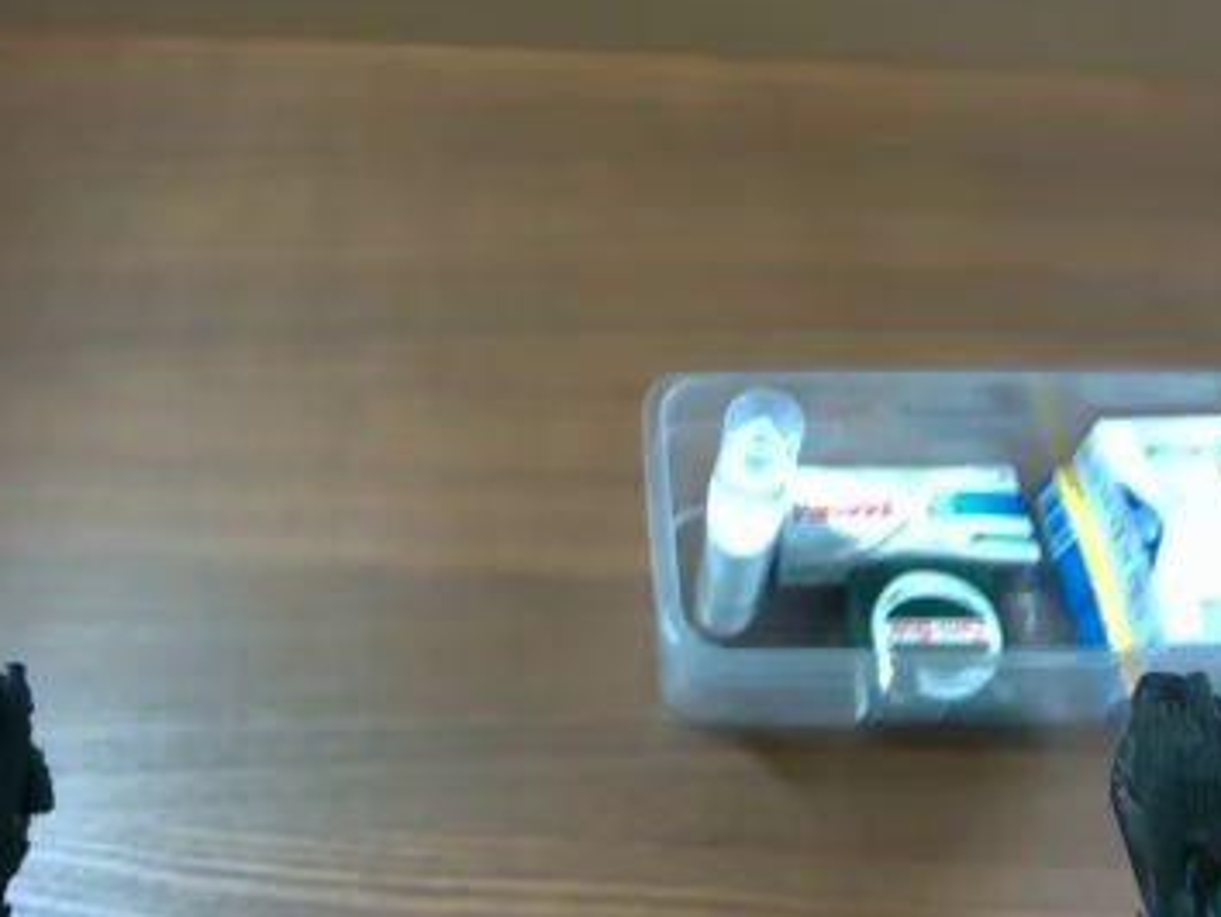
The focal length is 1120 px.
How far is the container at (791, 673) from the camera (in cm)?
49.6
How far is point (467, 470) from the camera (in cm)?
56.4
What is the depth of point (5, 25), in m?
0.737
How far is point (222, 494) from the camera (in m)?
0.549
